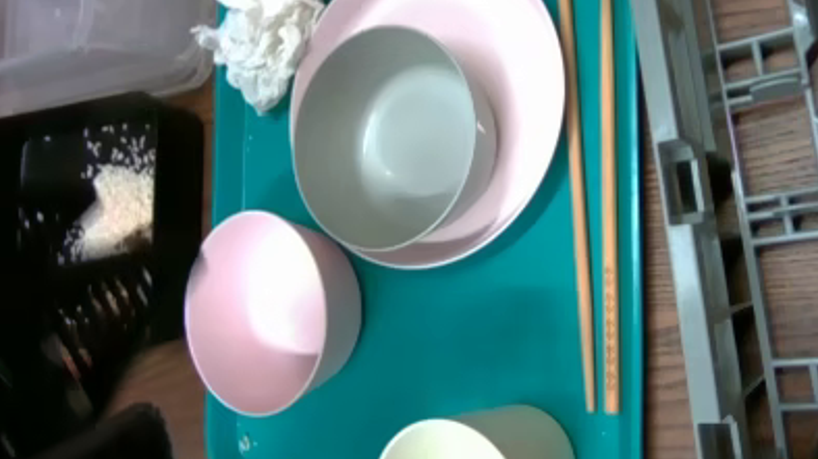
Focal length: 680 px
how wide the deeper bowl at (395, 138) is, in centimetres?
The deeper bowl at (395, 138): about 11.3 centimetres.
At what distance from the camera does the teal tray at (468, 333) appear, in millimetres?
I'd say 378 millimetres.
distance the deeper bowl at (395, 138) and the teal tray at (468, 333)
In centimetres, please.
About 12.2 centimetres.
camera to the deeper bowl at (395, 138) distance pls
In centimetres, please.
That's 40.2 centimetres.
